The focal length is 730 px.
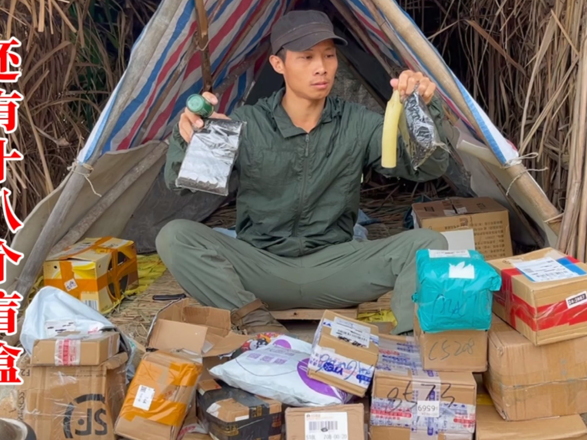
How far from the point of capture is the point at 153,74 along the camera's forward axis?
3.08 m

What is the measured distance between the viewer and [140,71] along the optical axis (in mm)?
2804

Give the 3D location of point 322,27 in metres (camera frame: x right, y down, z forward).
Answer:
(0.12, -0.76, 2.86)

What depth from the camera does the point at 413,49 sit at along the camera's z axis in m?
2.68

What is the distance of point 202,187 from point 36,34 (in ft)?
5.05

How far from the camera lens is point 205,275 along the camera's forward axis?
2.88 metres

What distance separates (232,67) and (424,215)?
4.61 feet

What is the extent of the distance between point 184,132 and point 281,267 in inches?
28.2

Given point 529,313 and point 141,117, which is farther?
point 141,117

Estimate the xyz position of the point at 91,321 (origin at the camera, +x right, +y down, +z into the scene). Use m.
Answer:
(-0.68, 0.34, 2.48)

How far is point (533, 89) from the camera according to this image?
3.59 metres

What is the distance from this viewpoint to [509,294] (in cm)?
221

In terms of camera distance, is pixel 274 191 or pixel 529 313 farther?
pixel 274 191

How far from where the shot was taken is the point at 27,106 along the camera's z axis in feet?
11.4

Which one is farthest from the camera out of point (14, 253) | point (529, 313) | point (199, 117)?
point (14, 253)

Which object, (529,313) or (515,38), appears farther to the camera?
(515,38)

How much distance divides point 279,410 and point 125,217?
2.11 m

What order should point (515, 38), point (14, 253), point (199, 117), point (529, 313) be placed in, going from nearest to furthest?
1. point (529, 313)
2. point (199, 117)
3. point (14, 253)
4. point (515, 38)

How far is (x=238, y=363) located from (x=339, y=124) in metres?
1.18

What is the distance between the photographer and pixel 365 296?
300cm

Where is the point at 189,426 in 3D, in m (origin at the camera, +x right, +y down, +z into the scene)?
(-0.31, 0.63, 2.23)

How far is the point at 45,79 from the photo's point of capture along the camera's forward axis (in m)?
3.65

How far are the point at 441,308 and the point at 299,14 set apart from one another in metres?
1.48
